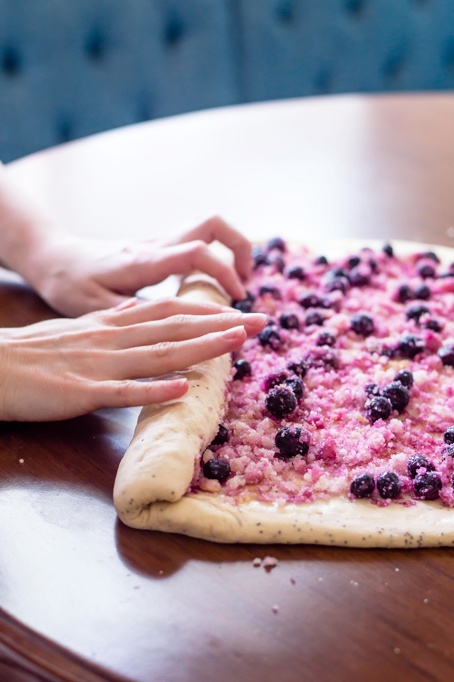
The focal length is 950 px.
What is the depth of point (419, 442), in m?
0.524
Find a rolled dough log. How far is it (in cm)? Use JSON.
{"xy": [172, 430], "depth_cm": 49.7}
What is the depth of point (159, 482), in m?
0.473
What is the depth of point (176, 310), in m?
0.549
